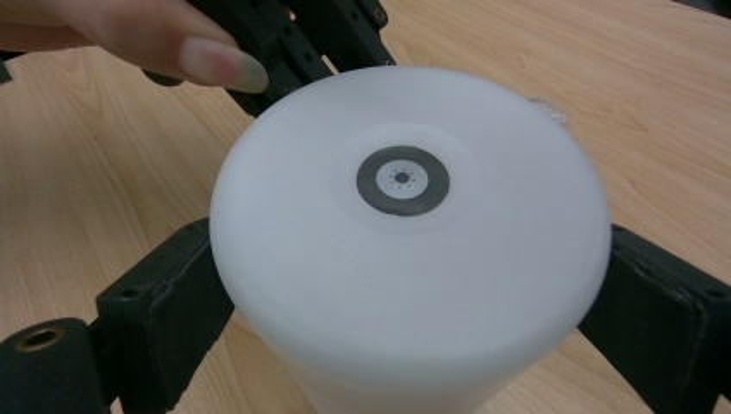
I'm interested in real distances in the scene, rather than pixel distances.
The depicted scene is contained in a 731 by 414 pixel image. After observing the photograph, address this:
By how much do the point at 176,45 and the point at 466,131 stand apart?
83 millimetres

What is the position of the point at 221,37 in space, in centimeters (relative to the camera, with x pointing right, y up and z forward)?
(-4.0, 4.8, 10.5)

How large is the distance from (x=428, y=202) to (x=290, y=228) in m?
0.025

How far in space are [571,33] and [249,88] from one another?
12.61 inches

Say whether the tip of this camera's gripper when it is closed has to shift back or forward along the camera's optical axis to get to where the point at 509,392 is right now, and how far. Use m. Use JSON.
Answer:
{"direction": "forward", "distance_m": 0.049}

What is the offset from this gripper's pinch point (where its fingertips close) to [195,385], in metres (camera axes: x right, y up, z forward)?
(-0.085, -0.072, 0.057)

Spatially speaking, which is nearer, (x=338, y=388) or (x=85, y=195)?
(x=338, y=388)

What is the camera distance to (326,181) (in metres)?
0.071

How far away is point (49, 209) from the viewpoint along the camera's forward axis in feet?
0.767

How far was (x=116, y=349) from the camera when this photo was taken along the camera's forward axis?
0.202 ft

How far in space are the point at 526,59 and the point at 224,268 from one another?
1.026 feet

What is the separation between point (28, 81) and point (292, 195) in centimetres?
38.2

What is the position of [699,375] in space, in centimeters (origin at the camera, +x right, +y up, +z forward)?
(5.5, -2.8, 6.1)

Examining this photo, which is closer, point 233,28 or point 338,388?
point 338,388

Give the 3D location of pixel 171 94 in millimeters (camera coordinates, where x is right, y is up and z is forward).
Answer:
(-154, 91, 297)

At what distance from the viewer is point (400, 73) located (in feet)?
0.285

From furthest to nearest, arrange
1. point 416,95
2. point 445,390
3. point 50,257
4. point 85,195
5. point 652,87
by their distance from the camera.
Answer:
1. point 652,87
2. point 85,195
3. point 50,257
4. point 416,95
5. point 445,390

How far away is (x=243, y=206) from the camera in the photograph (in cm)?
6.8

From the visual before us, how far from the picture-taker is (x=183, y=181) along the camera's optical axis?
0.241 metres

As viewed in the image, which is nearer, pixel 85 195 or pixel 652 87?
pixel 85 195

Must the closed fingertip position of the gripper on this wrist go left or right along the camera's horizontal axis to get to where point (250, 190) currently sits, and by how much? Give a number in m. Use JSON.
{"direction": "left", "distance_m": 0.030}

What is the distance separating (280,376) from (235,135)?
16.9 cm

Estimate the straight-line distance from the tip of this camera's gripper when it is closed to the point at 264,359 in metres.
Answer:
0.104

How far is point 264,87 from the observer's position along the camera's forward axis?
0.115m

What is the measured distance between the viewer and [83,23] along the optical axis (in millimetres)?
100

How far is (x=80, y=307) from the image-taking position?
194 mm

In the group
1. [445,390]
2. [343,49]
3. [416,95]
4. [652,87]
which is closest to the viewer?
[445,390]
